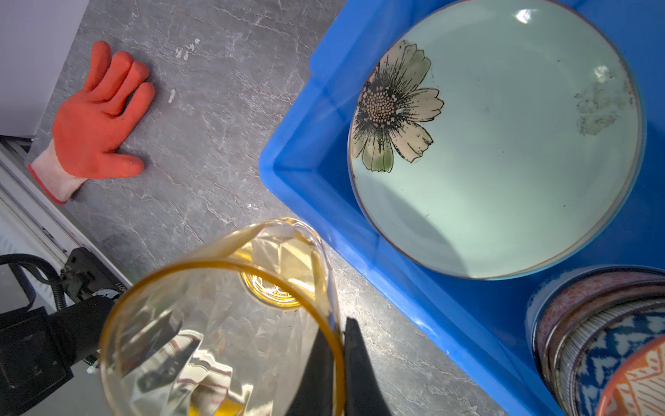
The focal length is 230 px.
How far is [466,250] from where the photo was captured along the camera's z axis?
19.8cm

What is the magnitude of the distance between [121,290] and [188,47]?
318 mm

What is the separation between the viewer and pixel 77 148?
305 mm

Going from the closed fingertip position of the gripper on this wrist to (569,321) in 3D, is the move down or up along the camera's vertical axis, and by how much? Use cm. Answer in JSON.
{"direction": "down", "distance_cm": 2.5}

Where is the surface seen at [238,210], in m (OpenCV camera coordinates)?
(-0.120, 0.012, 0.285)

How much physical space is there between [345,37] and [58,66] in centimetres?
43.6

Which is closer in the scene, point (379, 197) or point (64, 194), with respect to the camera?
point (379, 197)

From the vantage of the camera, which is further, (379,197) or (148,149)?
(148,149)

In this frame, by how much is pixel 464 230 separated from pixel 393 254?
0.208 feet

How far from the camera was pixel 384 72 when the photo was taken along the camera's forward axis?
0.194 metres

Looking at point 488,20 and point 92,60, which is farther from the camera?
point 92,60

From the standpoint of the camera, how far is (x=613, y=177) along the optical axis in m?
0.166

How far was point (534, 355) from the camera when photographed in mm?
178

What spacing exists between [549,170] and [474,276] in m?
0.097

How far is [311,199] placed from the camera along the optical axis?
0.583ft

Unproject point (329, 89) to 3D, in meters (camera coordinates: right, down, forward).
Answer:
(-0.005, -0.072, 0.164)

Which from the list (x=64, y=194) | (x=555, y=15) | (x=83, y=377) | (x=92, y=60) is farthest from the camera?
(x=83, y=377)

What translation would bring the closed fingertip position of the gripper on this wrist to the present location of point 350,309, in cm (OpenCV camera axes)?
(1.7, 6.7, 17.3)

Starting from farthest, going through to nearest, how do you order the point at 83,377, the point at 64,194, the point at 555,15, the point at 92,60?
the point at 83,377, the point at 64,194, the point at 92,60, the point at 555,15

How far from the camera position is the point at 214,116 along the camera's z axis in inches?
11.07

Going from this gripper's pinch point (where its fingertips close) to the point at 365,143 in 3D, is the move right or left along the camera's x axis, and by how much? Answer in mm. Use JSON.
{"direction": "right", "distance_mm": 27}

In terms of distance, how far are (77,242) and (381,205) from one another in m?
0.444

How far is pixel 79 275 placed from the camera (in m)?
0.328

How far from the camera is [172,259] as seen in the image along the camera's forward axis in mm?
311

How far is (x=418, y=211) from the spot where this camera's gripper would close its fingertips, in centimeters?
14.2

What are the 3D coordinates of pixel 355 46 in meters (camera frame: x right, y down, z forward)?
(0.013, -0.094, 0.154)

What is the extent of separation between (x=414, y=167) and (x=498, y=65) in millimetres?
94
